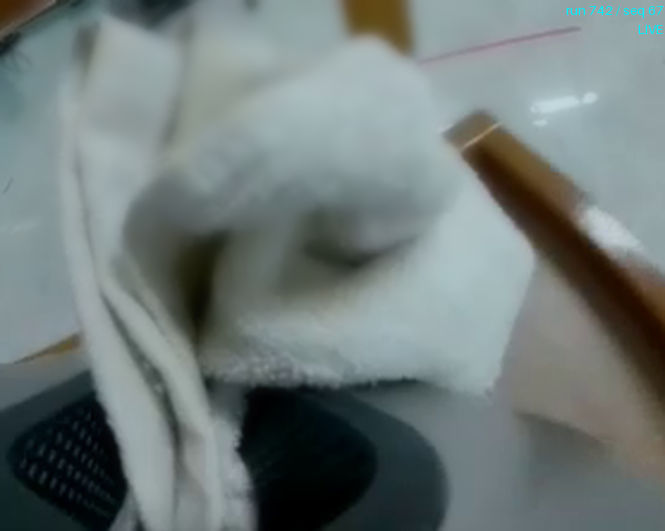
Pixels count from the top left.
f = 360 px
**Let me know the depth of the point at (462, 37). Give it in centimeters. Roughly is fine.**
118 centimetres.

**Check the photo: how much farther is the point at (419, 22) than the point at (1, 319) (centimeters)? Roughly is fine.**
61 centimetres.

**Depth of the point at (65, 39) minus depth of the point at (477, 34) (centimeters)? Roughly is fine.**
18 centimetres.

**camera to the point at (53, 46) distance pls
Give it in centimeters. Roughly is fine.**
134 centimetres.

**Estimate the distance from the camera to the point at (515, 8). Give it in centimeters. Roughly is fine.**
122 centimetres.

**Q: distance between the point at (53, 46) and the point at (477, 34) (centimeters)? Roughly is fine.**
213 centimetres.

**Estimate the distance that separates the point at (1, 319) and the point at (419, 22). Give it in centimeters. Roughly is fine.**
168 centimetres.

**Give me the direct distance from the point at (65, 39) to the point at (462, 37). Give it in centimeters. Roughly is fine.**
201 centimetres.

